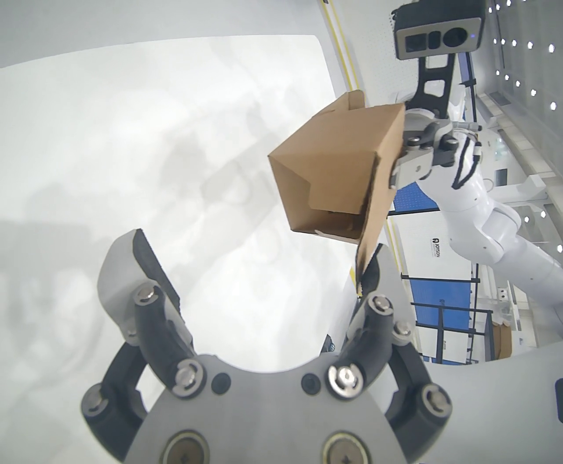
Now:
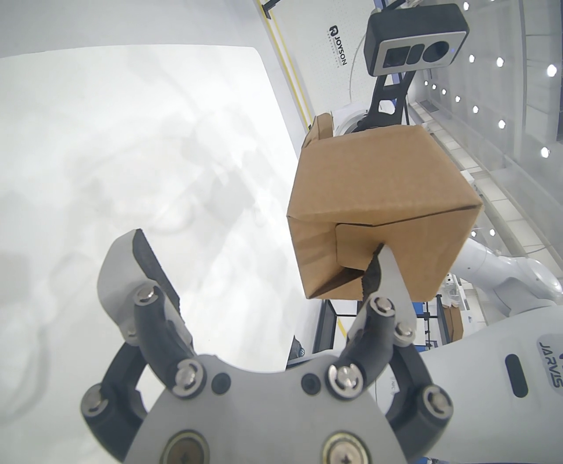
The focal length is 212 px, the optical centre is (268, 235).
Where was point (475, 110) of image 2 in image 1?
[552, 106]
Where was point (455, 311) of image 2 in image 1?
[506, 330]
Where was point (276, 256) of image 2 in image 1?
[320, 248]
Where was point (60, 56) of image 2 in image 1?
[147, 48]
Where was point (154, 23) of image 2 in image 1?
[213, 13]
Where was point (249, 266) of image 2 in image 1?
[294, 255]
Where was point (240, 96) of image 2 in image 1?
[298, 86]
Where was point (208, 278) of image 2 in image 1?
[258, 260]
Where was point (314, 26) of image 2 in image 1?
[374, 9]
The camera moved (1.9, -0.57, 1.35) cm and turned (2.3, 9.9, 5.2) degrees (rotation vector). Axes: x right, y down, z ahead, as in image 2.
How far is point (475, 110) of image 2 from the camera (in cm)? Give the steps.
In image 1: (552, 106)
Lens distortion: too large to triangulate
Depth ≈ 438.1 cm
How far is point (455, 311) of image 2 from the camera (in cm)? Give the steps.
In image 1: (506, 330)
Lens distortion: too large to triangulate
Depth ≈ 158.1 cm
